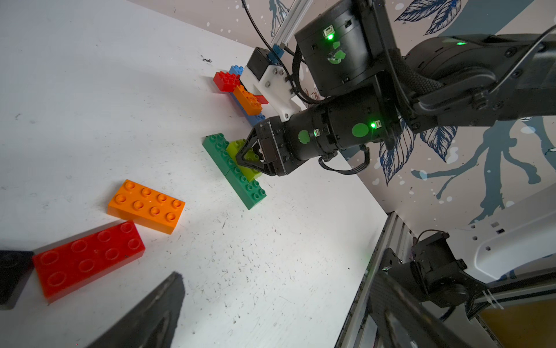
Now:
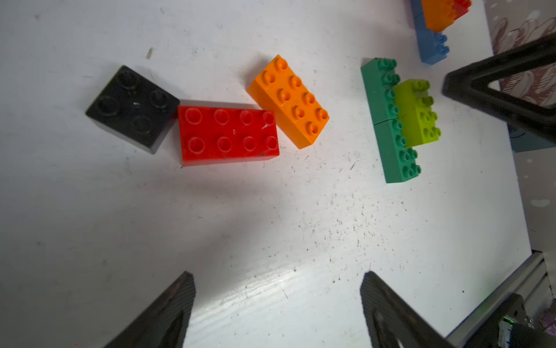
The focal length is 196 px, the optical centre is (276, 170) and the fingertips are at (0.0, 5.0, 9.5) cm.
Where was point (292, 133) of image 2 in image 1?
[158, 226]
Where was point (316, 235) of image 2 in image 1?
[206, 293]
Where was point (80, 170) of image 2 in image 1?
out of view
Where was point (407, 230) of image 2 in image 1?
[286, 248]
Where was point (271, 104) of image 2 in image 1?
[130, 215]
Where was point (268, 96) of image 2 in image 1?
[124, 211]
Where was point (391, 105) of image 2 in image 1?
[234, 168]
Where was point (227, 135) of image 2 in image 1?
[88, 257]
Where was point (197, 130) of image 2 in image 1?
[55, 267]
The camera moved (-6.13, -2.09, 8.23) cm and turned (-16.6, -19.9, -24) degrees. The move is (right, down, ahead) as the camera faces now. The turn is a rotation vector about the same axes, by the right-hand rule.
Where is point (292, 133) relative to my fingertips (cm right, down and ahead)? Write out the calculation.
Same point in image 1: (158, 226)
Lens distortion: small
Corrected for the turn = (158, 226) rotated by (16.6, 19.9, 24) degrees = (237, 133)
Disparity in x = 237 − 292 = -55 px
Pixels from centre = 237 − 276 = -39 px
Depth = (focal length × move right − pixels from centre × move ahead) ÷ disparity = (196 × (-6.13) − (-39) × 8.23) ÷ (-55) = (-1201.48 − (-320.97)) ÷ (-55) = -880.51 ÷ (-55) = 16.0 cm
Right of the camera ≈ 1.3 cm
Down from the camera ≈ -2.8 cm
Offset = (right, down, depth) − fingertips = (1.3, -2.8, 16.0) − (0.0, 5.0, 9.5) = (1.3, -7.8, 6.5) cm
If I closed now, would that point be between the fingertips? no
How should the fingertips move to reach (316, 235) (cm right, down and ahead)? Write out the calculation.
Same point in image 1: (206, 293)
Lens distortion: small
Corrected for the turn = (206, 293) rotated by (16.6, 19.9, 24) degrees = (254, 201)
Disparity in x = 254 − 316 = -62 px
Pixels from centre = 254 − 276 = -22 px
Depth = (focal length × move right − pixels from centre × move ahead) ÷ disparity = (196 × (-6.13) − (-22) × 8.23) ÷ (-62) = (-1201.48 − (-181.06)) ÷ (-62) = -1020.42 ÷ (-62) = 16.5 cm
Right of the camera ≈ 3.4 cm
Down from the camera ≈ 5.2 cm
Offset = (right, down, depth) − fingertips = (3.4, 5.2, 16.5) − (0.0, 5.0, 9.5) = (3.4, 0.2, 7.0) cm
If I closed now, would that point be between the fingertips? no
